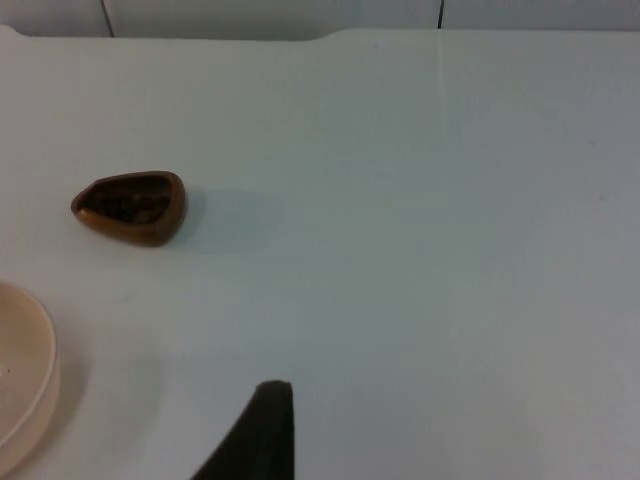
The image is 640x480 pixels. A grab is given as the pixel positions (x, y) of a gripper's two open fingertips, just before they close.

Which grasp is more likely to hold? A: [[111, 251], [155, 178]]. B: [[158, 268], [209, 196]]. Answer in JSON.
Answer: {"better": "A", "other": "slips"}

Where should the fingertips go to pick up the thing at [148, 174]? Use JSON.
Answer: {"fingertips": [[150, 255], [189, 184]]}

